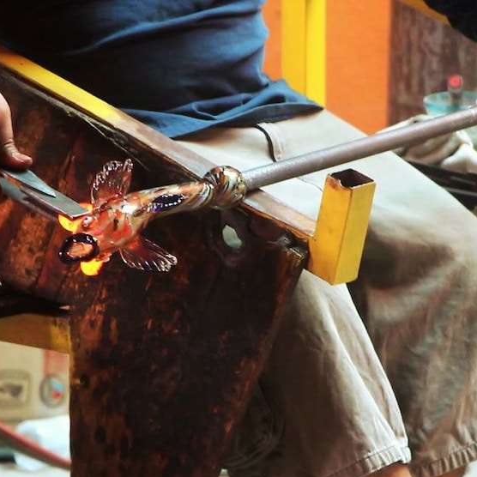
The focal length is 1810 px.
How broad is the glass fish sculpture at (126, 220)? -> The width across the glass fish sculpture at (126, 220) works out to 0.3 ft.
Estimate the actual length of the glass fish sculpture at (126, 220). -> The actual length of the glass fish sculpture at (126, 220) is close to 0.5 ft.
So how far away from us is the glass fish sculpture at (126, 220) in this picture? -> The glass fish sculpture at (126, 220) has a depth from the camera of 5.3 ft.
